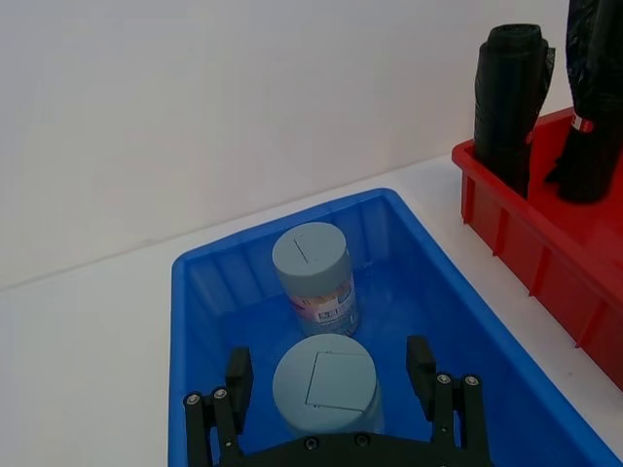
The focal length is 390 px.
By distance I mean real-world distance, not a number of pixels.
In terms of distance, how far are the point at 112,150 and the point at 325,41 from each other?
21.6cm

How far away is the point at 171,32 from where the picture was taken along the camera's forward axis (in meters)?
0.305

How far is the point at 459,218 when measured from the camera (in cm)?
36.1

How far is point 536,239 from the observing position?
0.254 metres

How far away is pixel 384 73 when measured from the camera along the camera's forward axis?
37.0 cm

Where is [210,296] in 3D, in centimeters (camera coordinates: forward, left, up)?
(29.8, 8.0, -5.3)

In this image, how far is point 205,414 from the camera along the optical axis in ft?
0.494

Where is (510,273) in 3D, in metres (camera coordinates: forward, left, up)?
(0.302, -0.156, -0.037)

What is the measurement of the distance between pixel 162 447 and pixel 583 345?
284 millimetres

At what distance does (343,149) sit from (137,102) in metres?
0.201

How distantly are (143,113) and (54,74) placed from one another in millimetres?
69

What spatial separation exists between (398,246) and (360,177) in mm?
158

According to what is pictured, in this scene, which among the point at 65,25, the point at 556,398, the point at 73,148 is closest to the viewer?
the point at 556,398

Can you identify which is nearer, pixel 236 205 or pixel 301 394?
pixel 301 394

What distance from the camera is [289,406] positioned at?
160mm

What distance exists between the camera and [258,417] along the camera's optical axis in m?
0.247

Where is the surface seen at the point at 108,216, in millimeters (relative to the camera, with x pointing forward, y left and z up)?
(385, 207, 11)

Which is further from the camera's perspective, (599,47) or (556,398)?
(599,47)

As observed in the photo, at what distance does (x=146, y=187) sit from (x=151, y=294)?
10.5 centimetres

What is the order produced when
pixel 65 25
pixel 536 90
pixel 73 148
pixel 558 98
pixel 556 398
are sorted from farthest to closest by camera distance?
pixel 558 98 > pixel 73 148 > pixel 65 25 > pixel 536 90 > pixel 556 398

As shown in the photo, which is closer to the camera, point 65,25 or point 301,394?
point 301,394

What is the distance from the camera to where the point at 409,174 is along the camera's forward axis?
0.429 m

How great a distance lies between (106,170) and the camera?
35.7 cm
